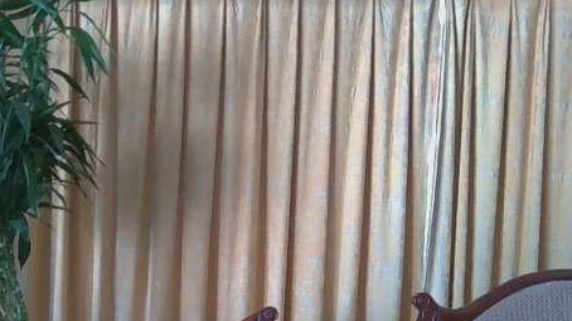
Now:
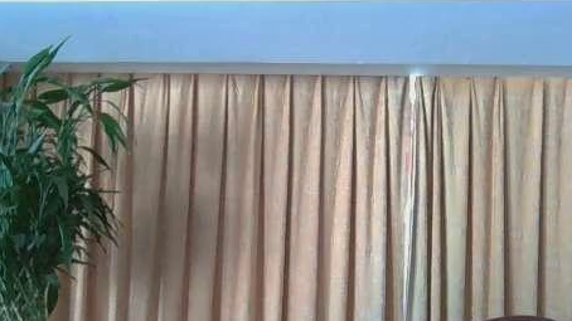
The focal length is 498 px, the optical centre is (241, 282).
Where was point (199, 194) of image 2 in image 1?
[193, 130]
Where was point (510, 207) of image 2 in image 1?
[551, 145]
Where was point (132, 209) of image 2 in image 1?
[118, 148]
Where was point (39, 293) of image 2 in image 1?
[6, 243]
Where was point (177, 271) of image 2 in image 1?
[168, 218]
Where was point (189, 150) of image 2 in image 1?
[182, 79]
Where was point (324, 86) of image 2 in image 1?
[338, 1]
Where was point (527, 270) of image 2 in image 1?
[566, 217]
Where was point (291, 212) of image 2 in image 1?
[298, 150]
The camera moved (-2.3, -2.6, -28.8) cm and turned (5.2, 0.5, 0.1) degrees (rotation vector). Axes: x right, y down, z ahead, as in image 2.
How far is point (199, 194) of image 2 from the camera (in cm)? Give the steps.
Match in image 1: (193, 130)
Lens distortion: small
With the camera's turn undone = (193, 130) rotated by (-5.2, -0.5, -0.1) degrees = (190, 178)
Disparity in y = 178 - 194 = -16 px
Pixels from centre = 178 - 282 = -104 px
Depth = (focal length * move down - pixels from centre * move ahead) / disparity = (498 * (-2.6) - (-104) * (-28.8)) / (-16) = (-1294.8 - 2995.2) / (-16) = -4290 / (-16) = 268.1 cm
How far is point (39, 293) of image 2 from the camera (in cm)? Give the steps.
Match in image 1: (6, 243)
Lens distortion: small
With the camera's turn undone = (6, 243) rotated by (-5.2, -0.5, -0.1) degrees = (1, 289)
Disparity in x = 1 - 39 = -38 px
Pixels from centre = 1 - 241 = -240 px
Depth = (focal length * move right - pixels from centre * move ahead) / disparity = (498 * (-2.3) - (-240) * (-28.8)) / (-38) = (-1145.4 - 6912) / (-38) = -8057.4 / (-38) = 212.0 cm
